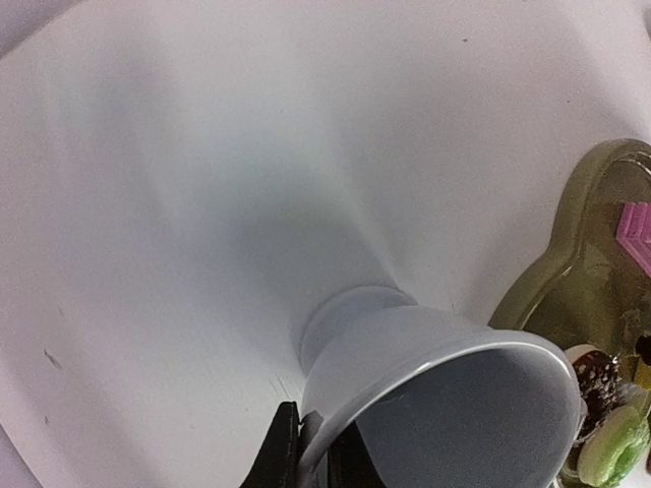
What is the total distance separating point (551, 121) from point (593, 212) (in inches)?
2.37

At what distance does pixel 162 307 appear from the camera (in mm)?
157

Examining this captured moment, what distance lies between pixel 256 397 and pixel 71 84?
199 millimetres

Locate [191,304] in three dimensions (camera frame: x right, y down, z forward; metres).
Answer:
(-0.060, 0.032, 0.158)

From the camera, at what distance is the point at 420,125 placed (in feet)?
0.526

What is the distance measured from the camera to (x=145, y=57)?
151mm

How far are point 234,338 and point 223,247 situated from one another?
0.044 m

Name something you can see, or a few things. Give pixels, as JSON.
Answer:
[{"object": "white mug", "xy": [407, 356]}]

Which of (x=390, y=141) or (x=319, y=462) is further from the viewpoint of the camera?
(x=390, y=141)

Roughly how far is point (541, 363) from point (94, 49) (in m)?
0.246

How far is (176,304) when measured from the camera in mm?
157

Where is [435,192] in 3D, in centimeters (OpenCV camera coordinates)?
(5.9, -2.3, 16.2)

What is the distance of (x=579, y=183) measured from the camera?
0.158 m

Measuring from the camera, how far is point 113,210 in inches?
6.04

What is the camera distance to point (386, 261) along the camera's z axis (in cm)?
16.2

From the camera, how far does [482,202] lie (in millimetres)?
164
